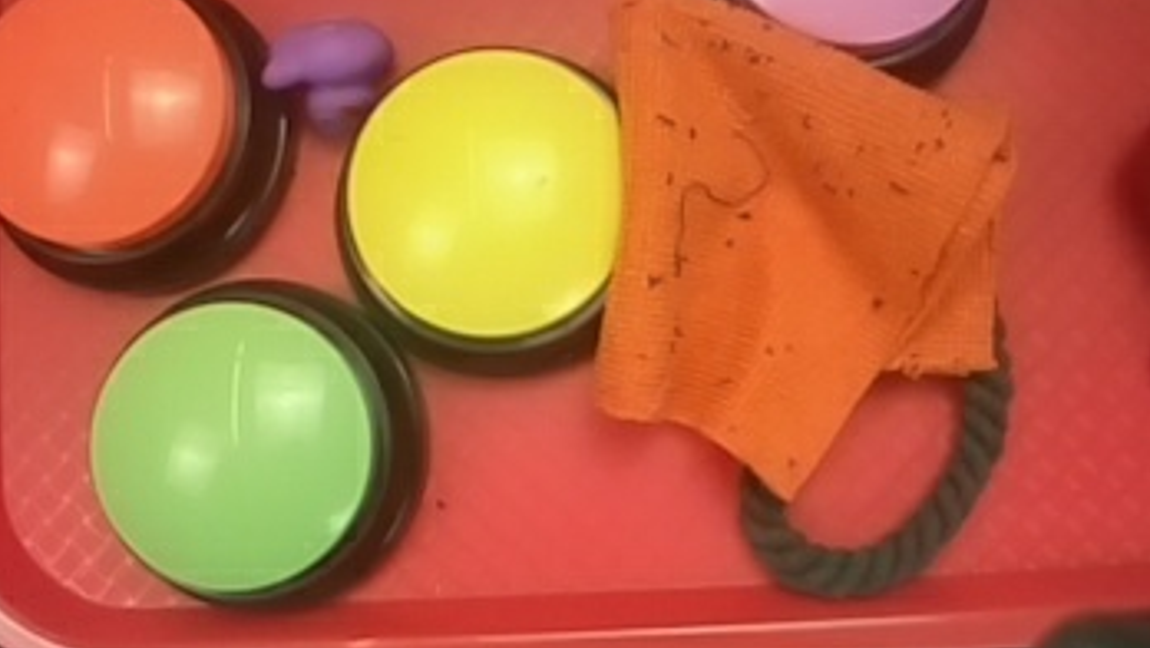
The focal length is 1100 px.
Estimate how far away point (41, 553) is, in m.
0.29
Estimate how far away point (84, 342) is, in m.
0.29
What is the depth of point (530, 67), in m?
0.26
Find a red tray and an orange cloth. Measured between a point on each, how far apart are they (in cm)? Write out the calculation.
Red tray: pixel (613, 586), depth ≈ 29.0 cm
Orange cloth: pixel (791, 236), depth ≈ 26.8 cm
Difference in the image plane ≈ 10.0 cm
Depth difference = 29.0 - 26.8 = 2.2 cm
Total distance = sqrt(difference in the image plane^2 + depth difference^2) = sqrt(10.0^2 + 2.2^2) = 10.2 cm
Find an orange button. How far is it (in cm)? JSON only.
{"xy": [100, 117], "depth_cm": 26.4}
